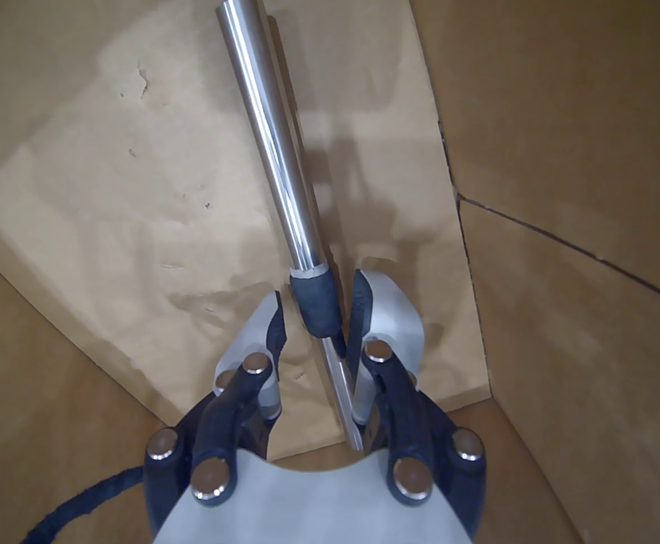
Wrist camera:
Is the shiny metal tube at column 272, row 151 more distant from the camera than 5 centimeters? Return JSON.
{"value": true}
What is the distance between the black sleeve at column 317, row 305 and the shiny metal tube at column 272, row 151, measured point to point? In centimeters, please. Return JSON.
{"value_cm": 6.7}
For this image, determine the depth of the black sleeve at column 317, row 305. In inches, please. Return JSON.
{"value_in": 4.9}
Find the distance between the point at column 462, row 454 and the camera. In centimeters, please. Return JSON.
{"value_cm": 6.1}
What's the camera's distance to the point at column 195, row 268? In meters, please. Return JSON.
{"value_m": 0.133}
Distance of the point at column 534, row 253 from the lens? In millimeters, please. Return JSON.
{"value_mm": 85}
